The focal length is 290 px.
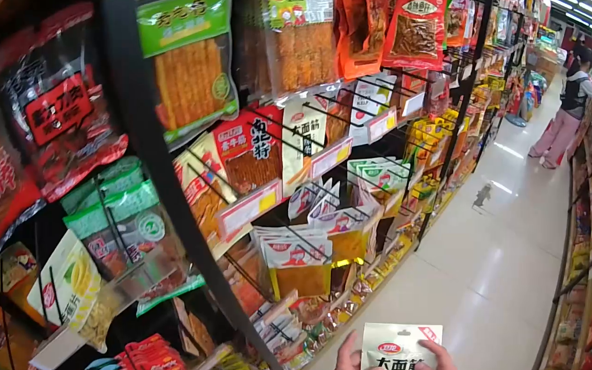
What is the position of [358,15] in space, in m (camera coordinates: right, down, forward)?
(0.116, -0.351, 0.506)

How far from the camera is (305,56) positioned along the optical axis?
472 mm

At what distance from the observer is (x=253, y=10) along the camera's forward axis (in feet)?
1.402

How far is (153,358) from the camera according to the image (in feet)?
1.677

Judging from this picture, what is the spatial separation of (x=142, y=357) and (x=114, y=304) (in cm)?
14.5

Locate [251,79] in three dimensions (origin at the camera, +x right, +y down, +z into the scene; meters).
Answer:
(-0.092, -0.204, 0.528)

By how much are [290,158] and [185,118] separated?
0.335 m

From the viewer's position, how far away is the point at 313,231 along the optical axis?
31.53 inches

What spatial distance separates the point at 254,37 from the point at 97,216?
1.403 ft

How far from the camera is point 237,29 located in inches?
19.44

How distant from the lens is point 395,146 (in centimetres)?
151.4

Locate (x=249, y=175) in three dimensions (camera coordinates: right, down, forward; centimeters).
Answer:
(-11.1, -2.2, 68.6)

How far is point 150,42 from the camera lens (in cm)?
31.4

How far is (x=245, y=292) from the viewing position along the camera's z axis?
765 millimetres

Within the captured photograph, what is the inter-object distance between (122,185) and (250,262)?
15.78 inches

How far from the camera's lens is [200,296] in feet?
2.547

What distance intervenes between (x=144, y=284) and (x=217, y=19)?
0.497 meters

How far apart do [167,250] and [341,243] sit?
57.1 cm
